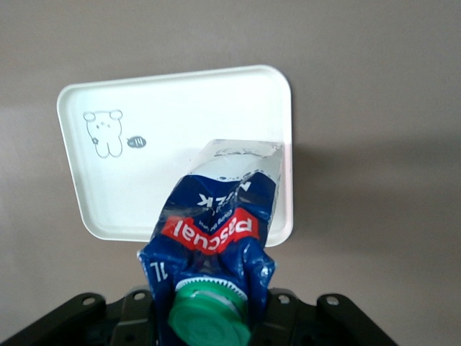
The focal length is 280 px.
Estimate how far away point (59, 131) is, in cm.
39.8
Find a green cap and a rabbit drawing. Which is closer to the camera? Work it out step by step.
Green cap: at (209, 321), depth ≈ 10.4 cm
Rabbit drawing: at (104, 132), depth ≈ 38.1 cm
Comparison: 10.4 < 38.1
Answer: green cap
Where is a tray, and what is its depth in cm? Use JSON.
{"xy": [158, 122], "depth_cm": 36.1}
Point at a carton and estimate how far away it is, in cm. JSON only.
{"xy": [216, 224], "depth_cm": 13.7}
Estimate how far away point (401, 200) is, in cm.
32.1
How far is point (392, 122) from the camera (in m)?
0.302
